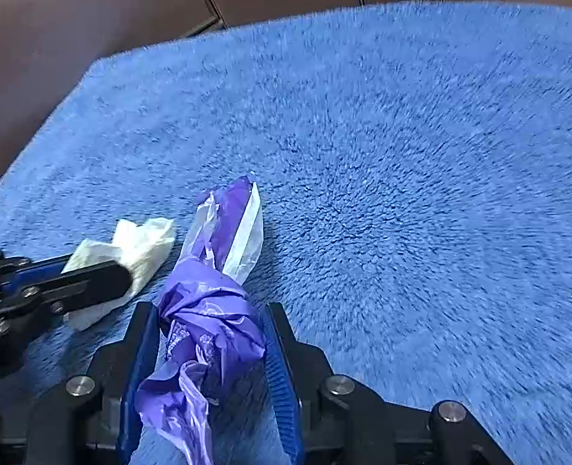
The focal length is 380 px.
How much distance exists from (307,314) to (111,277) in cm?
8.7

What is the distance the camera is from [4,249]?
240 millimetres

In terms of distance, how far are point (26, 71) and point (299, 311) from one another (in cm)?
43.9

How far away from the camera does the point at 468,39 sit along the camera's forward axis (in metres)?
0.212

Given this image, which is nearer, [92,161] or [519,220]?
[519,220]

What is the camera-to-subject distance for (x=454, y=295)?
0.434 ft

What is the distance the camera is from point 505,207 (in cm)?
14.5

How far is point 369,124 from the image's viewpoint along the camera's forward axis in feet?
0.644

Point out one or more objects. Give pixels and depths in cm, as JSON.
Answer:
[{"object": "purple wrapper", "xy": [207, 330], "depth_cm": 9.9}]

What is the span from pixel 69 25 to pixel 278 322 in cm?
45.3

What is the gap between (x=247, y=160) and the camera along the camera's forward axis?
209mm

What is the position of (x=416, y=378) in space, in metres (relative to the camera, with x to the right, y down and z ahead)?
(0.047, 0.049, 0.120)

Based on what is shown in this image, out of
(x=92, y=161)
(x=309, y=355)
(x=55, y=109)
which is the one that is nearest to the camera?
(x=309, y=355)

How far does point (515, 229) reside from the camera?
0.137 metres

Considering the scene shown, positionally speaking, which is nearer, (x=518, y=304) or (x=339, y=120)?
(x=518, y=304)

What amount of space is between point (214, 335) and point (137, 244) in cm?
9.5

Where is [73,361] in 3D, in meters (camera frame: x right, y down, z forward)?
(-0.103, 0.066, 0.161)

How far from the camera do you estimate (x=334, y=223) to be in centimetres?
16.8
